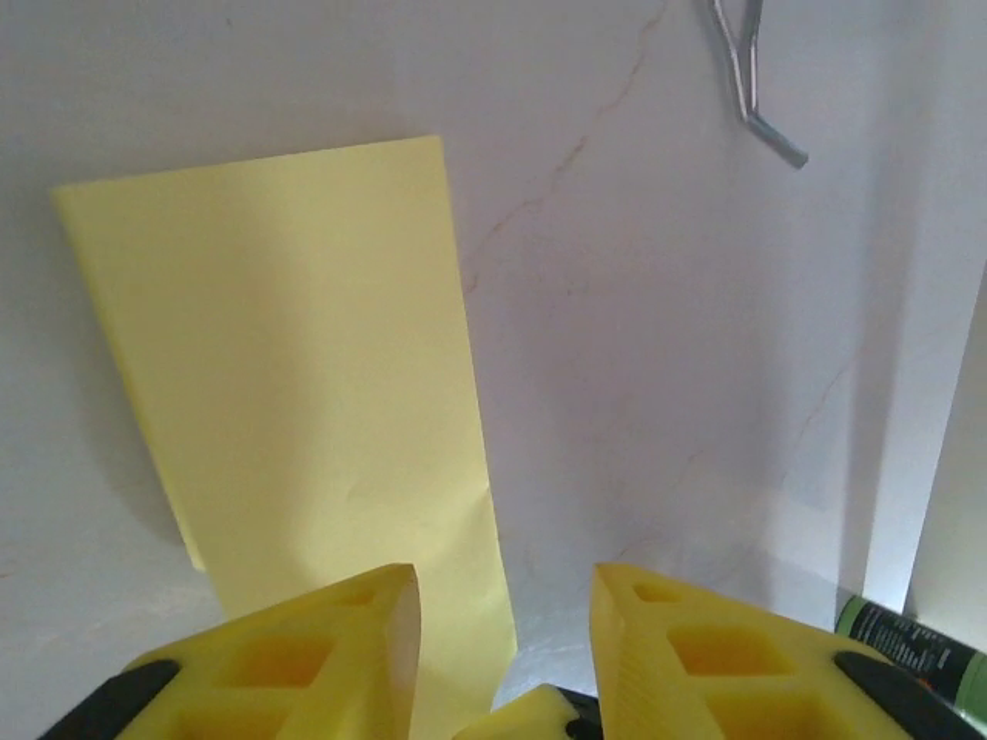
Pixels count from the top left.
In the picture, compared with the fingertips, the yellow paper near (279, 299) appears higher.
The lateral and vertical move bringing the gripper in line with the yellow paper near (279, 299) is 6 cm left and 2 cm up.
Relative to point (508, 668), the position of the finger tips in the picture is higher.
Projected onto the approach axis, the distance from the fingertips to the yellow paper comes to 8 cm.
